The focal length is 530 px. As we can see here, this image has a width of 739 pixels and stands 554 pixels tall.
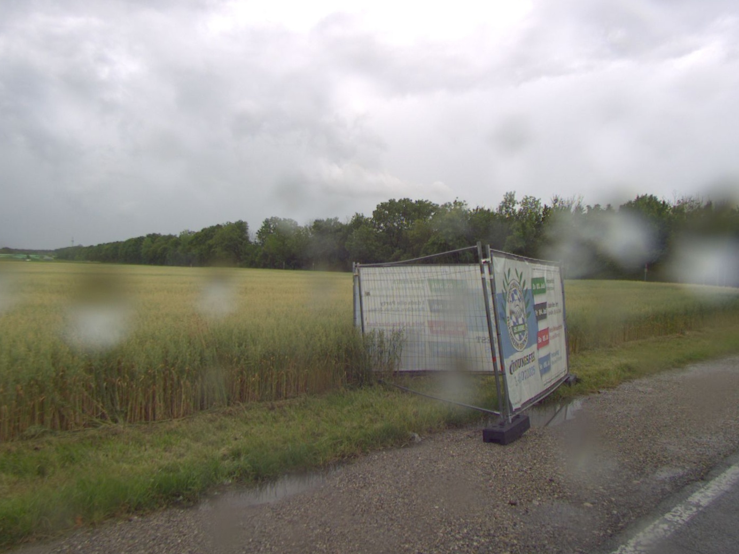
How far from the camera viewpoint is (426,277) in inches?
352

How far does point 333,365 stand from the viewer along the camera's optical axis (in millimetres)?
8013

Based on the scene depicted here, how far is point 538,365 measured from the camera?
22.0ft

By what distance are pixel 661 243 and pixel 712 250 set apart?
6.26 metres

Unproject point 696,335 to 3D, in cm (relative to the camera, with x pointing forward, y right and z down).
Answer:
(1605, 961, 166)

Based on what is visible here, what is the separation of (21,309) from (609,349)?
12.7 meters

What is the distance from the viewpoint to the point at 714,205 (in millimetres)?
68163

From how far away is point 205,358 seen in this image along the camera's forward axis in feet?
22.4

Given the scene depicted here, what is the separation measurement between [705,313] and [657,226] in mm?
55910

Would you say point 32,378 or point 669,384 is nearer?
point 32,378

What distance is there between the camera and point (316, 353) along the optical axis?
7.77 m

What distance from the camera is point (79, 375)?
5772 mm

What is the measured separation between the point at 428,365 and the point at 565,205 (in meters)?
78.4

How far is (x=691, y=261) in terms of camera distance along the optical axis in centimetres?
6842

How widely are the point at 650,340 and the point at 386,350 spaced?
376 inches

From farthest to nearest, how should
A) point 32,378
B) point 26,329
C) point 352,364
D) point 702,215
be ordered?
1. point 702,215
2. point 352,364
3. point 26,329
4. point 32,378

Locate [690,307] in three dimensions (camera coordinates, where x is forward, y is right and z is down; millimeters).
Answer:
(18639, 10941, 1024)

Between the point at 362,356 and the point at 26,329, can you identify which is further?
the point at 362,356

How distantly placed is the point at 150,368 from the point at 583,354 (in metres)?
9.29

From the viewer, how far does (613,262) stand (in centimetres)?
7300

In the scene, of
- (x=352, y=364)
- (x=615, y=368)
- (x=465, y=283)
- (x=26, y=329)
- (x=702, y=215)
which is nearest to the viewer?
(x=26, y=329)

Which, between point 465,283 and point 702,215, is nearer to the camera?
point 465,283

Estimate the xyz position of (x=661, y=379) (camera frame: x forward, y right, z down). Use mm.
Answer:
(9278, 4975, 1695)
